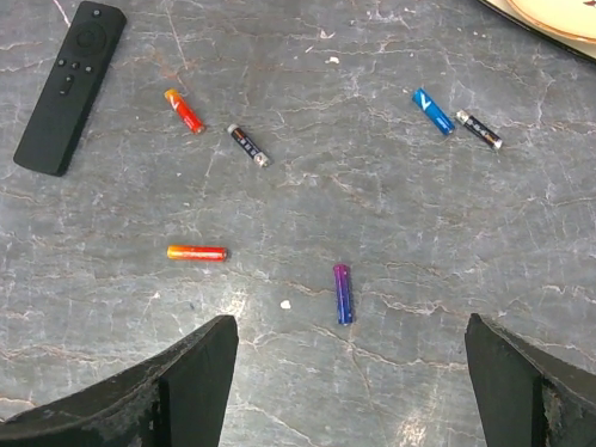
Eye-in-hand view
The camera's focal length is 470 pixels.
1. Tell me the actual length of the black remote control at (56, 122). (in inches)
5.9
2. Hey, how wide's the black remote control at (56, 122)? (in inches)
1.6
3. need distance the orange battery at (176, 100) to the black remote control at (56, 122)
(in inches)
3.9
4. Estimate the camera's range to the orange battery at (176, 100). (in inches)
14.5
